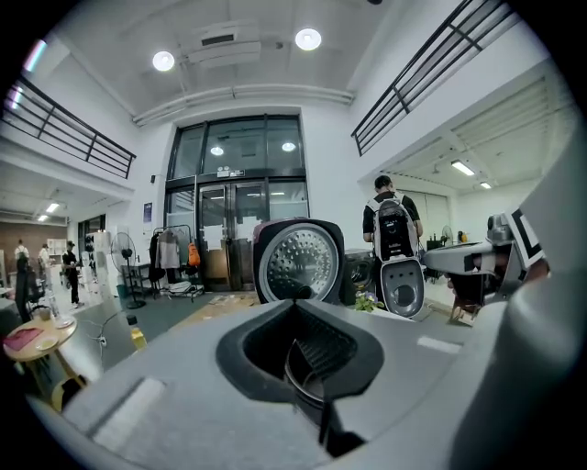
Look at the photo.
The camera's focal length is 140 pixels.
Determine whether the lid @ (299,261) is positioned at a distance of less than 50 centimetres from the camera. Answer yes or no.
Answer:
yes
